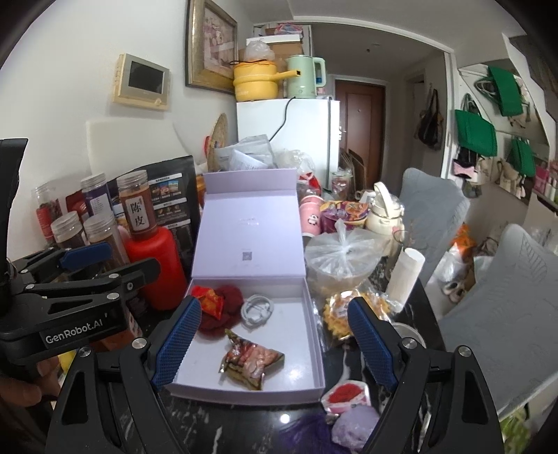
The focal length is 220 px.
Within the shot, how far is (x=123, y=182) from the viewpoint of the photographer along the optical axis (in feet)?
0.93

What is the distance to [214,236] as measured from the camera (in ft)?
1.46

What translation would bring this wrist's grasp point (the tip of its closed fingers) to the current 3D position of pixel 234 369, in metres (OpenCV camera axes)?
(-0.057, 0.148, 0.132)

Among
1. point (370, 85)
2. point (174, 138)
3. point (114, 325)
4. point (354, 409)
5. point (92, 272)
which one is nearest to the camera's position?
point (114, 325)

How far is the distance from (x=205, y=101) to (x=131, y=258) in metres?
0.80

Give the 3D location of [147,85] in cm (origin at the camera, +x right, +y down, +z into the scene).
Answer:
(-36.6, -44.2, 42.0)

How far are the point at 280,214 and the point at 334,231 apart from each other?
151 mm

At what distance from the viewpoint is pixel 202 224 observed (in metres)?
0.46

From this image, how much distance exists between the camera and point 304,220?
573mm

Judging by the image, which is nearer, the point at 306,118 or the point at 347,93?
the point at 306,118

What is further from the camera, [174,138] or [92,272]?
[174,138]

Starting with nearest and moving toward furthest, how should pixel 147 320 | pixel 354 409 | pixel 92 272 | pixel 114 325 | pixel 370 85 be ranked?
pixel 114 325, pixel 354 409, pixel 92 272, pixel 147 320, pixel 370 85

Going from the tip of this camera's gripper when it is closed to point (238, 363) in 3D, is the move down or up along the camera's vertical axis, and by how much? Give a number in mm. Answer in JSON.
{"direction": "down", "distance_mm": 137}

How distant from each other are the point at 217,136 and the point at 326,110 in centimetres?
55.3

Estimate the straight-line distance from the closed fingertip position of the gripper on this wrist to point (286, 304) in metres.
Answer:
0.29

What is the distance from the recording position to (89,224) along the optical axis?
0.788 ft

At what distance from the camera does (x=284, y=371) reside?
0.28 metres

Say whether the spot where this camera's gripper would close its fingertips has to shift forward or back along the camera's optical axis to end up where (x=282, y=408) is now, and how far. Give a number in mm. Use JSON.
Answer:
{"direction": "forward", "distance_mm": 102}

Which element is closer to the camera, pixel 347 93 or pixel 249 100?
pixel 249 100

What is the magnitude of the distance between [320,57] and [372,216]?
2.78m

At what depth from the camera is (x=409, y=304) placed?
1.249ft

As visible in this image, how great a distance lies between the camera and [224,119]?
665 mm

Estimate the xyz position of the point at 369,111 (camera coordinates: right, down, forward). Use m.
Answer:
(1.653, -2.199, 3.004)

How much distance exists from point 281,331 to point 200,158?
2.489 ft

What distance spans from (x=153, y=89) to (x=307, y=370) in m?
0.78

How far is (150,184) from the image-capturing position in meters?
0.39

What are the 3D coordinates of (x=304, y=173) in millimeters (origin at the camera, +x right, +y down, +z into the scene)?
(114, -247, 786)
